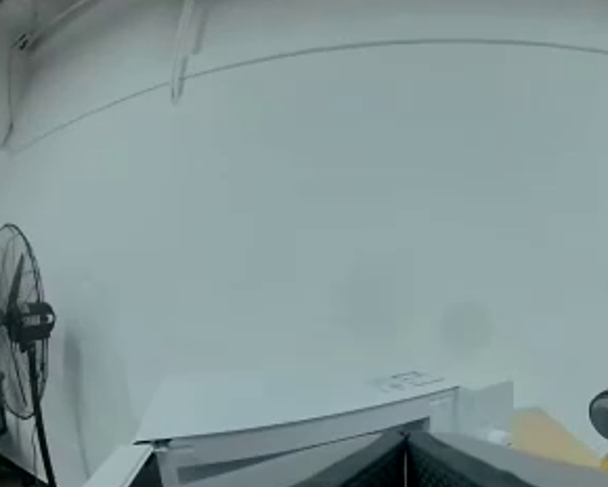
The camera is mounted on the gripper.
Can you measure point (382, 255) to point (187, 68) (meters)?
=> Somewhere around 1.276 meters.
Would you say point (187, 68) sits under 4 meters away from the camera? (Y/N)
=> Y
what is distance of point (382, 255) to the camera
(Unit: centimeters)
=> Somewhere near 101.1 centimeters.
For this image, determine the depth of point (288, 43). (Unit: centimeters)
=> 130.9 centimeters, roughly.
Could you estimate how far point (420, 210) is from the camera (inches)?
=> 39.2 inches from the camera.
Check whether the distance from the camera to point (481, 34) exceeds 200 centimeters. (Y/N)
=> N
